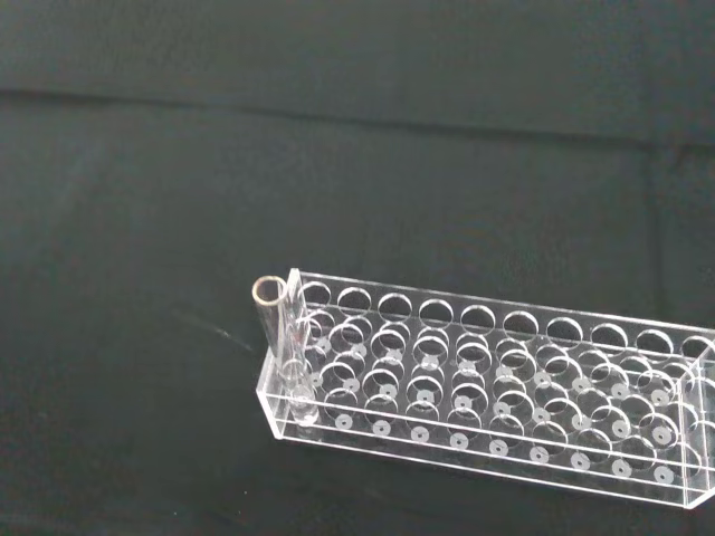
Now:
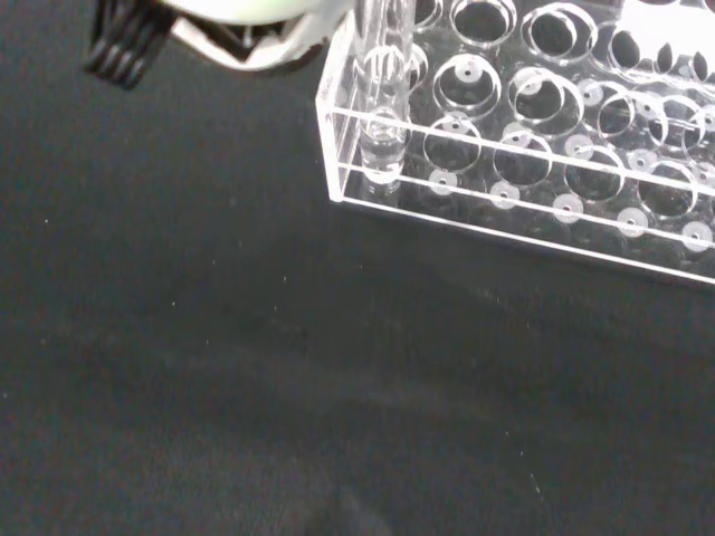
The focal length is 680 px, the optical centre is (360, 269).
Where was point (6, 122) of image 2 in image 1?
[74, 403]
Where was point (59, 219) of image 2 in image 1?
[106, 464]
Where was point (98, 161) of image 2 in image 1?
[132, 424]
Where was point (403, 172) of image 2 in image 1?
[317, 421]
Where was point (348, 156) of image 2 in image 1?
[283, 415]
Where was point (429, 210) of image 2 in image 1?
[339, 442]
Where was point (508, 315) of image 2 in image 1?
[388, 508]
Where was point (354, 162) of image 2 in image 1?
[288, 418]
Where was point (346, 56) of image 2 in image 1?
[272, 368]
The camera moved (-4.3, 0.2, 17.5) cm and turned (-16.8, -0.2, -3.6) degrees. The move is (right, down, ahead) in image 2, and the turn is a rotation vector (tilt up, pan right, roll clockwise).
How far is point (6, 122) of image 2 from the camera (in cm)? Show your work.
Match in image 1: (74, 403)
Lens distortion: small
Without the rotation = (74, 403) rotated by (16.8, 0.2, 3.6) degrees = (78, 184)
Disparity in x = 78 − 6 = 72 px
Pixels from centre = 78 − 360 = -282 px
Depth = (focal length × move right − pixels from centre × move ahead) / disparity = (680 × (-4.3) − (-282) × 17.5) / 72 = (-2924 − (-4935)) / 72 = 2011 / 72 = 27.9 cm
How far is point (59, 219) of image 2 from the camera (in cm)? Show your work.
Match in image 1: (106, 464)
Lens distortion: small
Without the rotation = (106, 464) rotated by (16.8, 0.2, 3.6) degrees = (113, 244)
Disparity in x = 113 − 59 = 54 px
Pixels from centre = 113 − 360 = -247 px
Depth = (focal length × move right − pixels from centre × move ahead) / disparity = (680 × (-4.3) − (-247) × 17.5) / 54 = (-2924 − (-4322.5)) / 54 = 1398.5 / 54 = 25.9 cm
